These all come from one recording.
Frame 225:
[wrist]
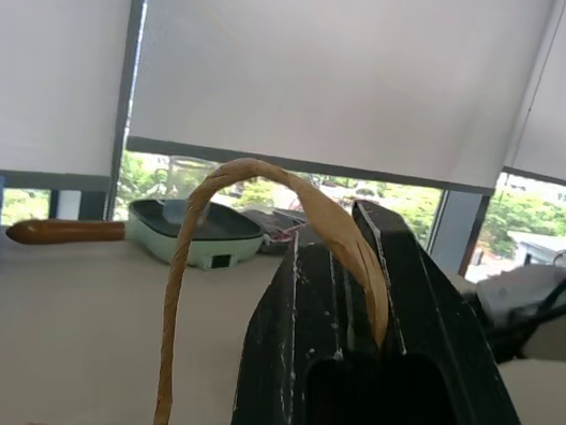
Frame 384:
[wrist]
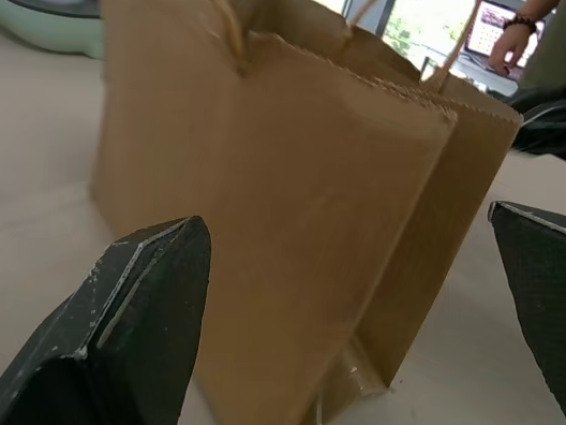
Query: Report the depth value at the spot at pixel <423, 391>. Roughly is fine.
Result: 0.22 m
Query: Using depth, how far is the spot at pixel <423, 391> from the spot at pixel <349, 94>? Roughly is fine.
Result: 0.17 m
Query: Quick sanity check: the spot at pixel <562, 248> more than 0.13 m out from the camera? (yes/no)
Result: no
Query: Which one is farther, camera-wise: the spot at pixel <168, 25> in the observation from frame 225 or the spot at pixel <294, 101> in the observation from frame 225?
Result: the spot at pixel <294, 101> in the observation from frame 225
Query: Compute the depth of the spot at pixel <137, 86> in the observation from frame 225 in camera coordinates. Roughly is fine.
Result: 0.82 m
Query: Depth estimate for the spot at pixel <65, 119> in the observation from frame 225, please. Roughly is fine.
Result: 0.74 m
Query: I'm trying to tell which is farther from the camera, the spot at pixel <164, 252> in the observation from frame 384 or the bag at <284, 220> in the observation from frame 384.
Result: the bag at <284, 220> in the observation from frame 384
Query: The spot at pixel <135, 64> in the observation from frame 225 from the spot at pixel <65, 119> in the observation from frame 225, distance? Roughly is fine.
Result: 0.16 m
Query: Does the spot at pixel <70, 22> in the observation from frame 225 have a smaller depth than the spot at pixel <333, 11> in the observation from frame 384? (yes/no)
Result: no
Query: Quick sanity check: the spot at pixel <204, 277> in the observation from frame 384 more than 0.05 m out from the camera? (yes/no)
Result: yes
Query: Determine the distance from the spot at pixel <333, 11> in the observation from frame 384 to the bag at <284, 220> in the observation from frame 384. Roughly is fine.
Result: 0.17 m
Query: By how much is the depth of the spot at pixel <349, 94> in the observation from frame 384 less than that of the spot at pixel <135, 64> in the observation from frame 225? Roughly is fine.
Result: 0.67 m
